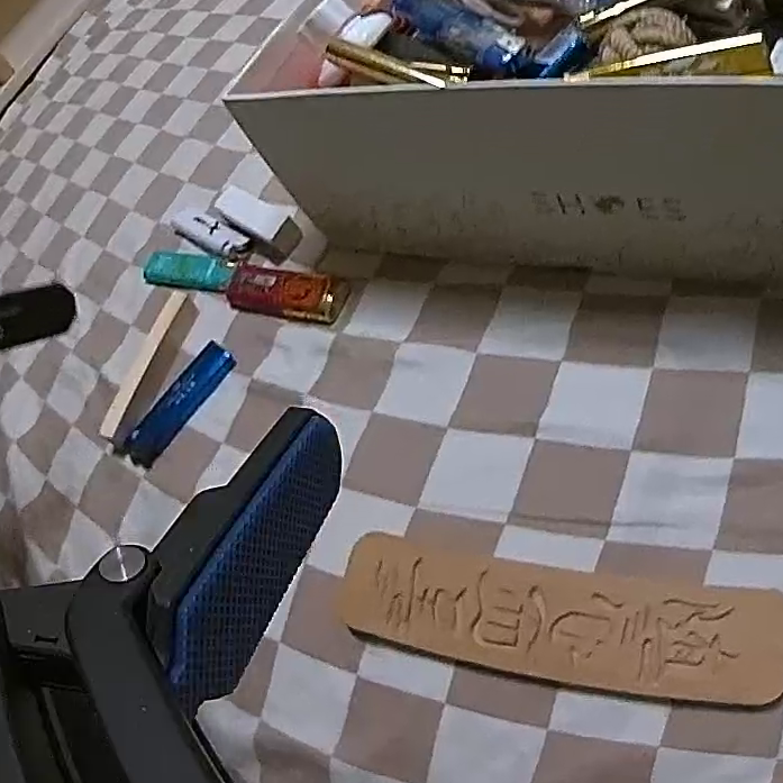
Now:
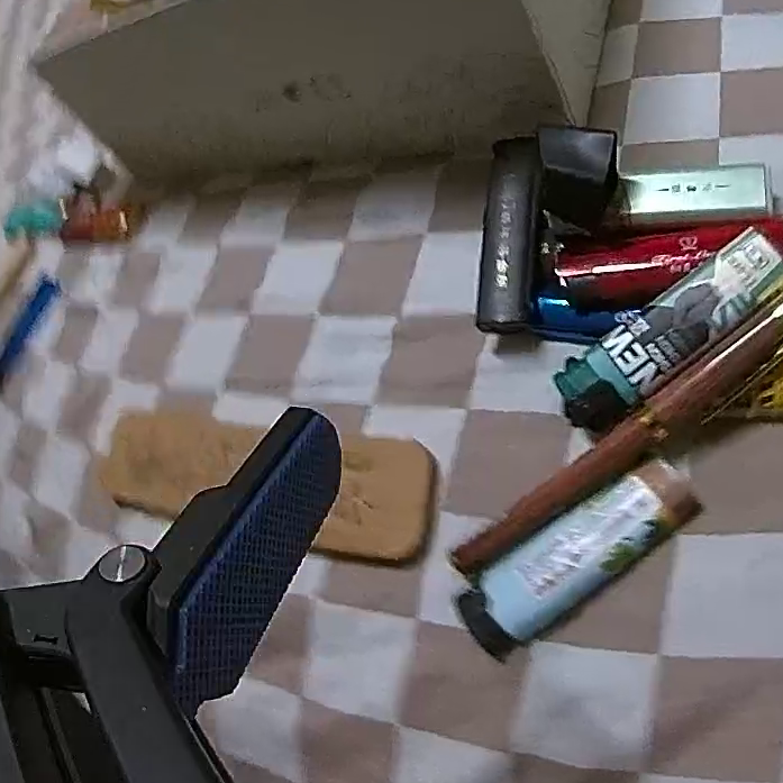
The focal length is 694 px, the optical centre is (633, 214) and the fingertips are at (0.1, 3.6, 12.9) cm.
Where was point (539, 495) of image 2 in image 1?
out of view
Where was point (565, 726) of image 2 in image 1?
out of view
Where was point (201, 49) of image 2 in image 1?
[506, 141]
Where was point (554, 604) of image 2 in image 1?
out of view
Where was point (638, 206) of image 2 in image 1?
out of view
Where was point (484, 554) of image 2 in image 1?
out of view
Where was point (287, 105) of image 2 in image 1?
[591, 213]
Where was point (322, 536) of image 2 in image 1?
[665, 685]
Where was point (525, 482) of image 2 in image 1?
out of view
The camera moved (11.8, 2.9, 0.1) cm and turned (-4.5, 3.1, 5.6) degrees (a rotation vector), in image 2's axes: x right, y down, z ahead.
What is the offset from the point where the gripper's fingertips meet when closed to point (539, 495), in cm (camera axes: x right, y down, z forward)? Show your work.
Same point in image 1: out of view, so can't triangulate
Depth ≈ 18.7 cm
Right of the camera ≈ -2.7 cm
Down from the camera ≈ 8.1 cm
From the fingertips = (right, down, depth) − fingertips = (-2.7, 8.1, 18.7) − (0.1, 3.6, 12.9) = (-2.8, 4.5, 5.8) cm
Between the fingers? no
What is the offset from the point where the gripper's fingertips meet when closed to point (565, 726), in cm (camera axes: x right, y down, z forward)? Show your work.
Same point in image 1: out of view, so can't triangulate
Depth ≈ 15.5 cm
Right of the camera ≈ -1.9 cm
Down from the camera ≈ 14.4 cm
From the fingertips = (right, down, depth) − fingertips = (-1.9, 14.4, 15.5) − (0.1, 3.6, 12.9) = (-2.0, 10.8, 2.6) cm
Between the fingers? no
